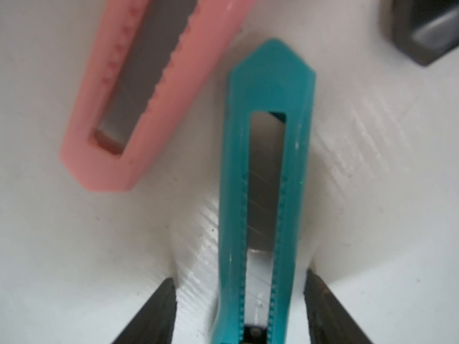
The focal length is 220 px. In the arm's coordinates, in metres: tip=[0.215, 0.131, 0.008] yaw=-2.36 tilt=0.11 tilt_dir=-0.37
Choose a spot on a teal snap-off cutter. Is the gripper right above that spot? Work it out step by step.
Teal snap-off cutter: pixel (273, 80)
Spot straight below the gripper: (235, 293)
Offset right in the image ~ 0.010 m
Offset up in the image ~ 0.081 m
Image right, in the arm's axes = (cos(yaw), sin(yaw)) = (cos(-2.36), sin(-2.36)) = (-0.710, -0.704)
Image up, in the arm's axes = (-sin(yaw), cos(yaw)) = (0.704, -0.710)
Move = offset right * image right + offset up * image up = 0.010 * (-0.710, -0.704) + 0.081 * (0.704, -0.710) = (0.050, -0.065) m
Target = tip + move = (0.215, 0.131) + (0.050, -0.065) = (0.265, 0.066) m
Length of the move = sqrt(0.050**2 + (-0.065)**2) = 0.082 m
Lined up (within 0.02 m)? 0.082 >= 0.02, so no
